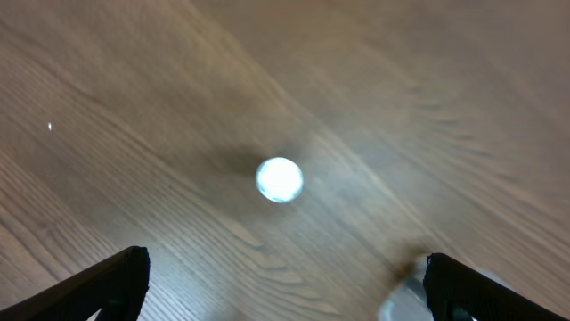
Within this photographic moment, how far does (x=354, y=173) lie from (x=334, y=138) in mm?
50

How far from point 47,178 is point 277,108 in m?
0.287

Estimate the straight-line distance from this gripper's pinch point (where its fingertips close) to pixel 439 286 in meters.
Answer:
0.048

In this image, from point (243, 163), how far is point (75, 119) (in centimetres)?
20.8

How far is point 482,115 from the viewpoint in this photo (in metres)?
0.372

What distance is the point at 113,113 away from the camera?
0.345 meters

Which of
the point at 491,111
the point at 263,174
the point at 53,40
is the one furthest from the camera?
the point at 491,111

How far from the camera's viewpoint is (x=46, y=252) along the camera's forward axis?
1.123 feet

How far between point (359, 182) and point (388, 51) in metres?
0.170

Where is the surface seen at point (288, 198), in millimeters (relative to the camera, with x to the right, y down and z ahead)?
(1, 29, 227)

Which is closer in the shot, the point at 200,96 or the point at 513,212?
the point at 200,96

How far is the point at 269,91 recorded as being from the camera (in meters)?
0.356

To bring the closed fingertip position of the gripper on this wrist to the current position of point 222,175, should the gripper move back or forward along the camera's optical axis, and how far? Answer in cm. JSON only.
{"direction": "forward", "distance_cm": 25.8}

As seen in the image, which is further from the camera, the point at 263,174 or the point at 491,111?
the point at 491,111

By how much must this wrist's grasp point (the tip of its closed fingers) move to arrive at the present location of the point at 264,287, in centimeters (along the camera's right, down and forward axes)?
(-2.5, 12.2, 26.2)

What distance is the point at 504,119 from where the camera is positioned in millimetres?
373

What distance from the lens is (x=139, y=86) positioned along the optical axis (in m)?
0.347

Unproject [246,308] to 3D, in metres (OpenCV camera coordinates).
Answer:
(-0.050, 0.181, 0.356)

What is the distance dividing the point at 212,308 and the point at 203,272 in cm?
4.6

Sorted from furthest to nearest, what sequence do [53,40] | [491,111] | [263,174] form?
[491,111] > [53,40] > [263,174]

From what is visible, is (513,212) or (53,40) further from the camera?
(513,212)

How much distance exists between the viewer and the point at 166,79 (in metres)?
0.349

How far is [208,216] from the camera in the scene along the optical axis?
35.2cm

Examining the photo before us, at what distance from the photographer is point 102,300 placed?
0.241 ft

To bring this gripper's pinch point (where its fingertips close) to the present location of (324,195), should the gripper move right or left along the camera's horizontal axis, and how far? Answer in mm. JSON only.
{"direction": "right", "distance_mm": 49}

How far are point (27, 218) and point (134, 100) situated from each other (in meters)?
0.190

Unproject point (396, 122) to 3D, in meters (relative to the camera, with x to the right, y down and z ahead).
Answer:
(0.140, -0.049, 0.365)
